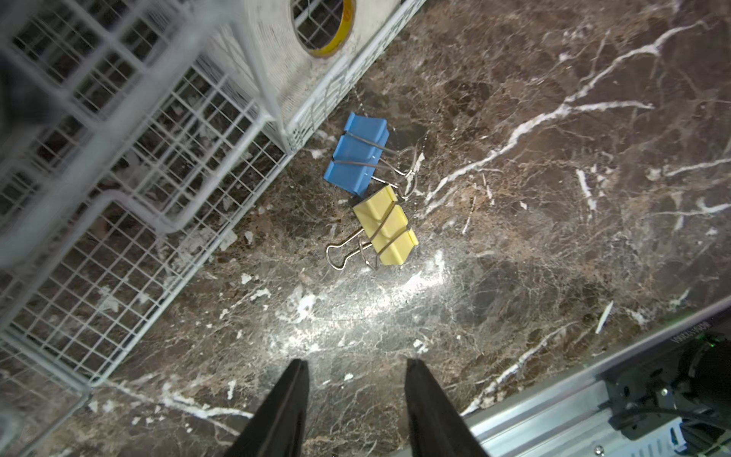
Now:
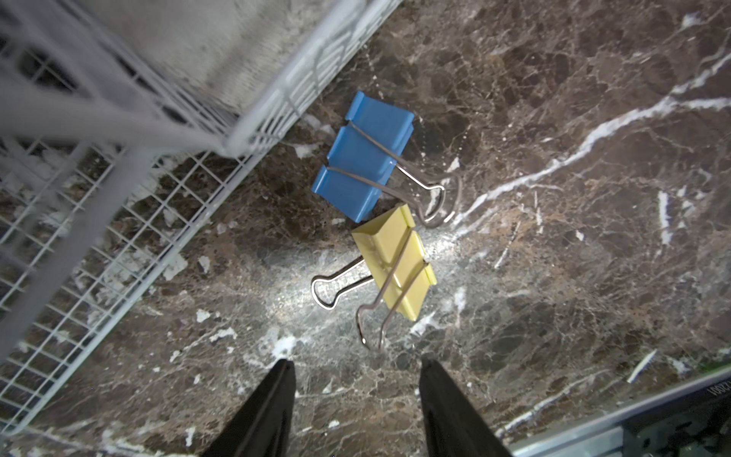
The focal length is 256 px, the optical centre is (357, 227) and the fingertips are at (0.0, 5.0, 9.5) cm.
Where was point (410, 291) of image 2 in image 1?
[396, 241]
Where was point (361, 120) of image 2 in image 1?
[354, 130]
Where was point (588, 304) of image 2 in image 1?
[543, 261]
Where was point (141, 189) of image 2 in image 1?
[211, 183]
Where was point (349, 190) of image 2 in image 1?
[349, 173]
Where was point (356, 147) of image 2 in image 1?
[352, 146]
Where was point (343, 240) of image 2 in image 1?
[347, 216]
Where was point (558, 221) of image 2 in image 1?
[504, 195]
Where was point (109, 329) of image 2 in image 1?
[179, 290]
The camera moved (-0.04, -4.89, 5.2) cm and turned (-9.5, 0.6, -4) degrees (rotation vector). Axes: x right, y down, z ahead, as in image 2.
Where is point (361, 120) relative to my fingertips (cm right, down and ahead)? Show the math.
Same point in image 1: (354, 130)
Lens distortion: small
Corrected for the turn = (354, 130) rotated by (9.5, -0.6, 4) degrees = (360, 78)
Parallax in y = 78 - 120 = -42 px
Pixels from centre = 78 - 227 = -149 px
Depth = (focal length * move down - pixels from centre * move ahead) / parallax = (256 * (-4.89) - (-149) * 5.2) / (-42) = (-1251.84 - (-774.8)) / (-42) = -477.04 / (-42) = 11.4 cm
Right of the camera ≈ 0.2 cm
Down from the camera ≈ -4.4 cm
Offset = (right, down, depth) - fingertips = (0.2, -4.4, 11.4) - (0.0, 5.0, 9.5) = (0.2, -9.4, 1.9) cm
Would closing now pinch that exact spot? no
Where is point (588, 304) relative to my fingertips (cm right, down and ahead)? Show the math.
Same point in image 1: (543, 261)
Lens distortion: small
Corrected for the turn = (543, 261) rotated by (9.5, -0.6, 4) degrees = (535, 231)
Parallax in y = 231 - 304 = -73 px
Pixels from centre = 231 - 227 = 4 px
Depth = (focal length * move down - pixels from centre * move ahead) / parallax = (256 * (-4.89) - 4 * 5.2) / (-73) = (-1251.84 - 20.8) / (-73) = -1272.64 / (-73) = 17.4 cm
Right of the camera ≈ 15.8 cm
Down from the camera ≈ 4.9 cm
Offset = (right, down, depth) - fingertips = (15.8, 4.9, 17.4) - (0.0, 5.0, 9.5) = (15.8, -0.1, 7.9) cm
Would closing now pinch that exact spot? no
